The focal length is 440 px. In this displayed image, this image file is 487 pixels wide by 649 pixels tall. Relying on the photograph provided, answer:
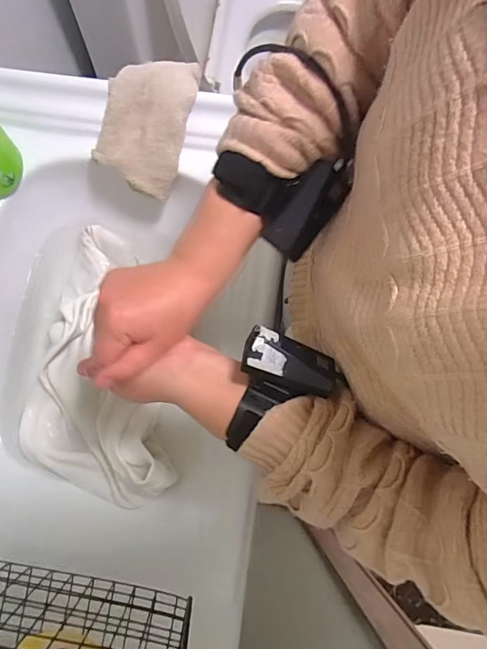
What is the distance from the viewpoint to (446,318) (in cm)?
20.3

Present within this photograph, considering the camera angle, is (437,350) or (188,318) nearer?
(437,350)

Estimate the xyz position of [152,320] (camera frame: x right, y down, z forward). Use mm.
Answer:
(-71, -3, 331)

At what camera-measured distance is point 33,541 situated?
1.520ft

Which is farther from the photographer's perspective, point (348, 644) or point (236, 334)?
point (348, 644)

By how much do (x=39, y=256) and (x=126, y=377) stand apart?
342 mm

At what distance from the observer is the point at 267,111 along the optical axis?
30.8cm

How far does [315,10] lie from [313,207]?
125 millimetres

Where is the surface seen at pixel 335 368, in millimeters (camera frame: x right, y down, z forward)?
(69, 34, 343)

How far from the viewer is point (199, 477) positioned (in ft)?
1.671

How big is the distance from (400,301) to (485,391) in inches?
2.33

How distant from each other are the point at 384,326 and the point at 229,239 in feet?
0.506

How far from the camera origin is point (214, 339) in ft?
1.625

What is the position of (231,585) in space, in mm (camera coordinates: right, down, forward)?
(-15, 258, 439)

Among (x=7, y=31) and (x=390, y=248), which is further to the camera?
(x=7, y=31)

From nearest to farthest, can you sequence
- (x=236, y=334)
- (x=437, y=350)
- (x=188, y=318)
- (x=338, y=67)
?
(x=437, y=350) < (x=338, y=67) < (x=188, y=318) < (x=236, y=334)

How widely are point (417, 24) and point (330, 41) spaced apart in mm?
84

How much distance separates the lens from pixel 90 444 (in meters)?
0.541

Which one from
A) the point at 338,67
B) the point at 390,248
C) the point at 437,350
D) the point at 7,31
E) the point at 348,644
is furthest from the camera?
the point at 7,31

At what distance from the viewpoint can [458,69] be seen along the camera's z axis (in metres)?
0.185

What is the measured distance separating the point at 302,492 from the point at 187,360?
0.429 ft

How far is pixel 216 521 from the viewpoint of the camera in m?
0.469

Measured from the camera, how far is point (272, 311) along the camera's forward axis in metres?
0.459
